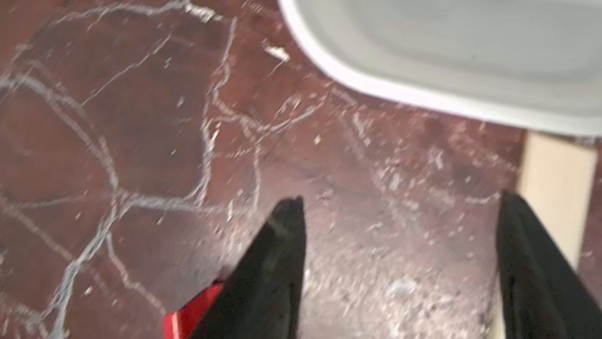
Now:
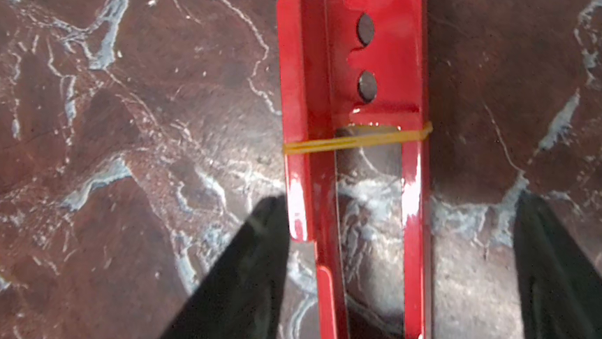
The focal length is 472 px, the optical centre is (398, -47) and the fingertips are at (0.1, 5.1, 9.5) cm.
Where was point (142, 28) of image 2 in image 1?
[82, 312]
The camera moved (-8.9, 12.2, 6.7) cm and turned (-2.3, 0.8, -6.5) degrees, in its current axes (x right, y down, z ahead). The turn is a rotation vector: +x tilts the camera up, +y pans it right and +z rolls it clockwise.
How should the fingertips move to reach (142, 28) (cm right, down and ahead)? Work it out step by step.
Match in image 1: (82, 312)
Lens distortion: small, but non-square pixels can throw off triangulation
Estimated depth ≈ 19.2 cm
Right of the camera ≈ -10.4 cm
Down from the camera ≈ 2.8 cm
From the fingertips = (right, down, depth) - fingertips = (-10.4, 2.8, 19.2) - (0.1, 5.1, 9.5) = (-10.5, -2.3, 9.7) cm
Between the fingers? no
